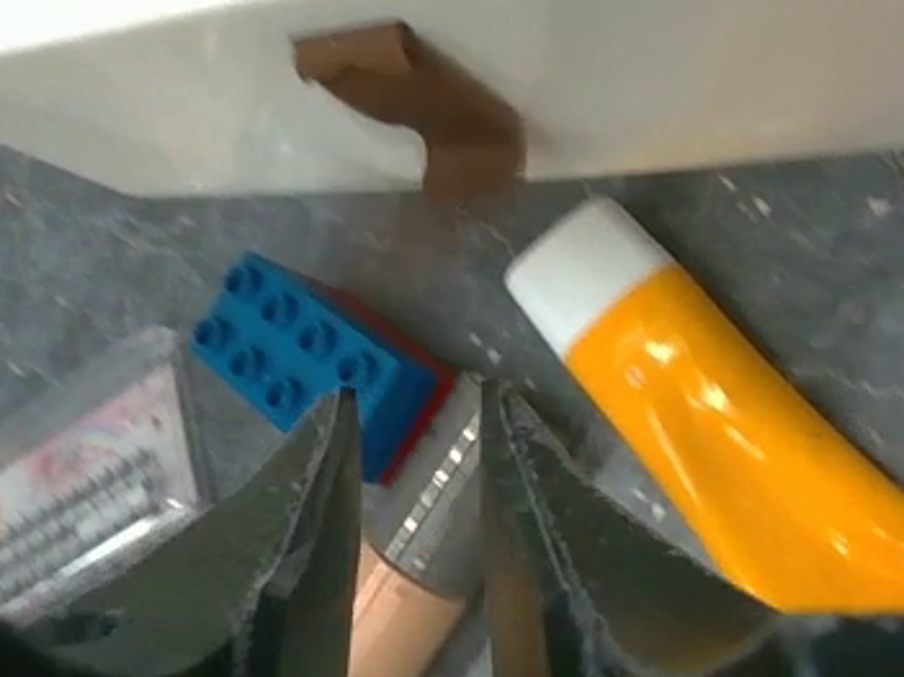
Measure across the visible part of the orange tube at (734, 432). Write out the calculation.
Real span ≈ 3.4 cm
Endpoints: (672, 498), (784, 381)
Span in pixels = √((784 − 672)² + (498 − 381)²) = 162 px
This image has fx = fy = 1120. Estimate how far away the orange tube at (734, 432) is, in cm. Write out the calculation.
Depth = focal length × real span / span in pixels = 1120 × 3.4 / 162 = 23.5 cm
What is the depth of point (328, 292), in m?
0.318
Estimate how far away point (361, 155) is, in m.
0.222
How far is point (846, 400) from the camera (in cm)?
23.8
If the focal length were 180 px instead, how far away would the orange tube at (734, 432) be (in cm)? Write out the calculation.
Depth = focal length × real span / span in pixels = 180 × 3.4 / 162 = 3.8 cm
